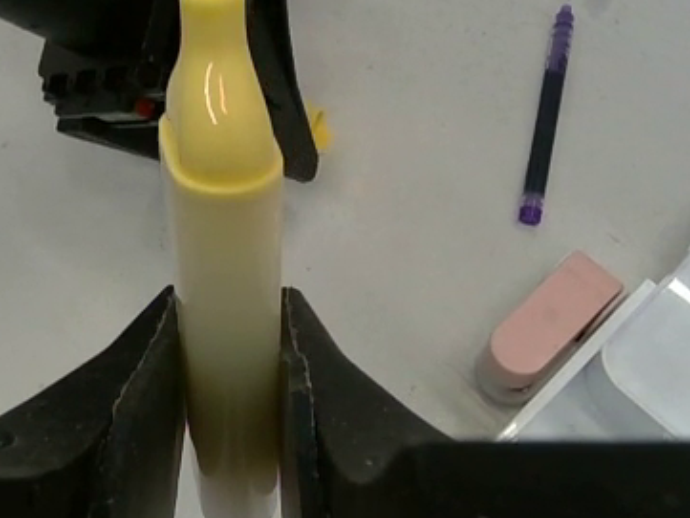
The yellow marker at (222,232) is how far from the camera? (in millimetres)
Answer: 91 mm
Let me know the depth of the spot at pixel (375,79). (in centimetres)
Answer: 37.6 cm
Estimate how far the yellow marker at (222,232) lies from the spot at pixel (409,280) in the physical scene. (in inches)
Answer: 9.8 in
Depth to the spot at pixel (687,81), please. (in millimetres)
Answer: 354 mm
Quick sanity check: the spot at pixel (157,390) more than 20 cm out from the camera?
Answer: no
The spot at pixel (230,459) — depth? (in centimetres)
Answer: 12.3 cm
